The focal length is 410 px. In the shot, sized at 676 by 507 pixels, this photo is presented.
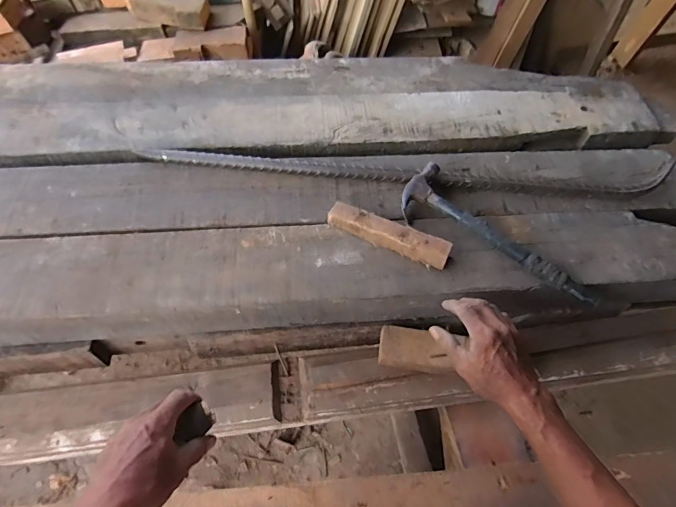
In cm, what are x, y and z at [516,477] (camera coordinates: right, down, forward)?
(25.5, 31.9, 59.0)

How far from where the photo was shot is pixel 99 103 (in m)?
0.826

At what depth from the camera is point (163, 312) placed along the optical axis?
59.7 centimetres

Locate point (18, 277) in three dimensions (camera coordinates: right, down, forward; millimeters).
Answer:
(-479, 36, 621)

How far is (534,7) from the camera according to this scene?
1.339 metres

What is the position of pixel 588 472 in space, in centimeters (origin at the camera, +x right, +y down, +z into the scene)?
(26.4, 23.1, 43.6)

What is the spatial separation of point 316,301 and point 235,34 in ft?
3.165

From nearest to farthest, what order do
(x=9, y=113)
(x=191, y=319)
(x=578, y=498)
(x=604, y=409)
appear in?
(x=578, y=498), (x=191, y=319), (x=9, y=113), (x=604, y=409)

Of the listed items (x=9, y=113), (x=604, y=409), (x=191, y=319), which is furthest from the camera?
(x=604, y=409)

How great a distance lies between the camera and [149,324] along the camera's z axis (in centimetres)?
60.8

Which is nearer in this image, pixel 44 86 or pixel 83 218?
pixel 83 218

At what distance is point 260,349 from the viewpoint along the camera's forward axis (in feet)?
2.312

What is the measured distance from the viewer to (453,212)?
0.677m

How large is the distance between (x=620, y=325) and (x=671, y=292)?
0.304ft

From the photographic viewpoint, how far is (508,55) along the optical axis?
1466 mm

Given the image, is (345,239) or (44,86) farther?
(44,86)

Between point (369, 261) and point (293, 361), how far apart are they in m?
0.211

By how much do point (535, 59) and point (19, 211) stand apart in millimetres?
1704

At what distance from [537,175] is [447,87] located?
30.8cm

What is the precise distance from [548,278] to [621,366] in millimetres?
225

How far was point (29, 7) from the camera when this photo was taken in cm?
120.5

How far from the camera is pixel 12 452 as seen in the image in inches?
23.19
